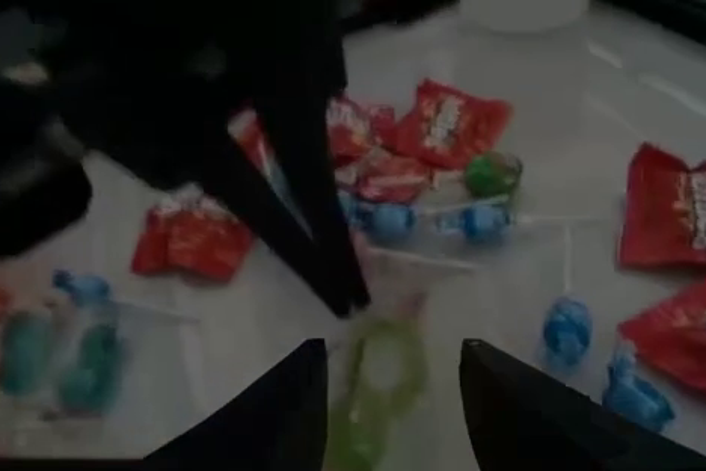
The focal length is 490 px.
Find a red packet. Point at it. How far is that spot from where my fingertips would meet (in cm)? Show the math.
Where the fingertips would meet: at (400, 357), depth ≈ 10.9 cm
Red packet: at (450, 129), depth ≈ 32.9 cm
Ahead = object depth - fingertip depth = 32.9 - 10.9 = 22.0 cm
Right of the fingertips ≈ 5.5 cm
Down from the fingertips ≈ -11.6 cm
Distance = sqrt(ahead^2 + right^2 + down^2) = sqrt(22.0^2 + 5.5^2 + (-11.6)^2) = 25.5 cm
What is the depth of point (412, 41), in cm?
44.0
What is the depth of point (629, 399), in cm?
18.4
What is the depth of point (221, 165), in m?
0.120
